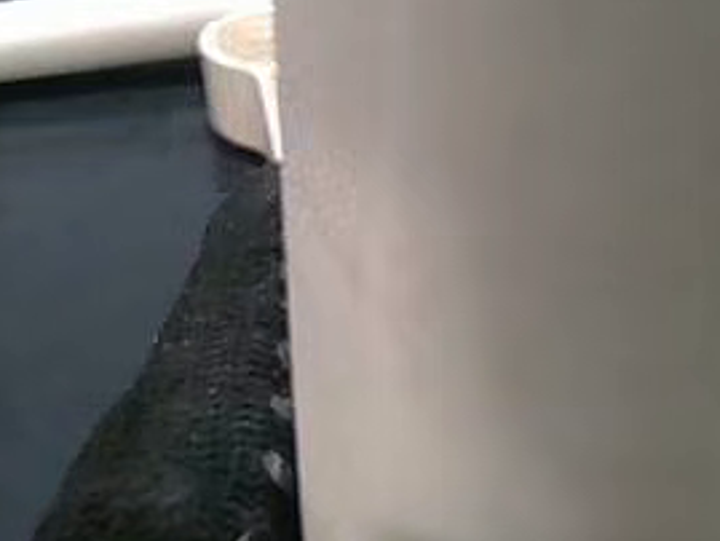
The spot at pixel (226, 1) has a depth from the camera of 429 mm.
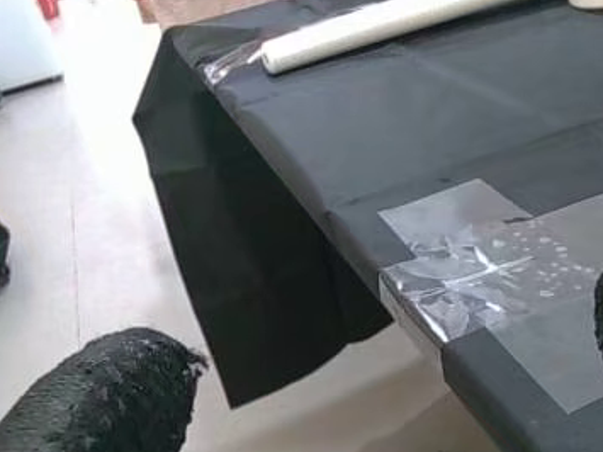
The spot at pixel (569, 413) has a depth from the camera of 191 mm.
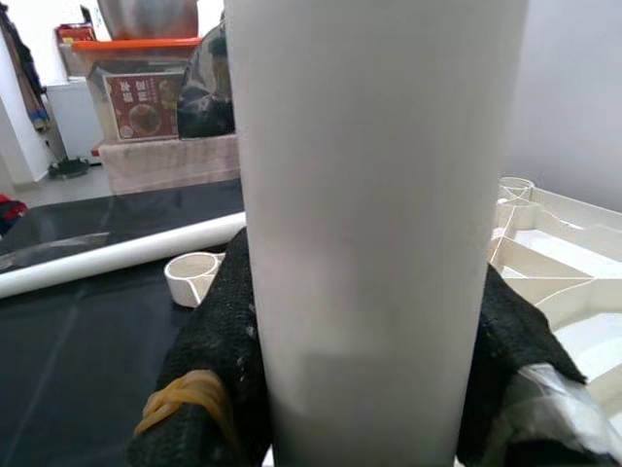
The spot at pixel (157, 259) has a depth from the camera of 480 mm.
